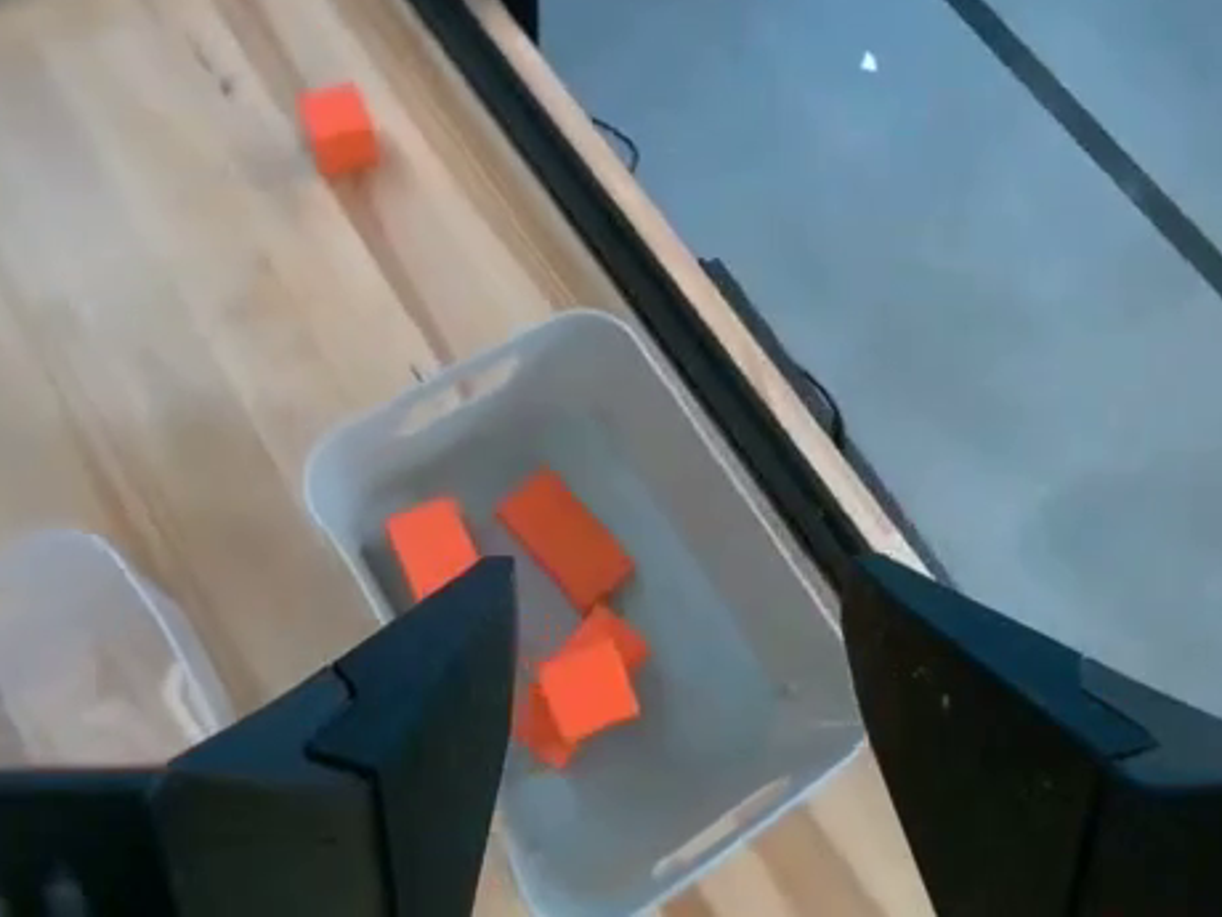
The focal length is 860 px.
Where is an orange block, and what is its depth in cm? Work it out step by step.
Pixel: (548, 519)
Opposite edges: (519, 486), (612, 592)
Span in the image = √((612 - 519)² + (592 - 486)²) = 141 px
Physical span ≈ 6.1 cm
Depth = focal length · physical span / span in the image = 860 · 6.1 / 141 = 37.2 cm
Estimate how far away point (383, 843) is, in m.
0.061
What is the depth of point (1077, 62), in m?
1.733
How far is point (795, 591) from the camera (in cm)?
31.7
